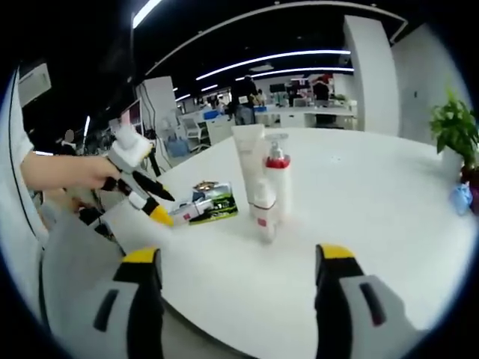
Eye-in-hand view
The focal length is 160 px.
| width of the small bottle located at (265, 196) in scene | 31 mm. |
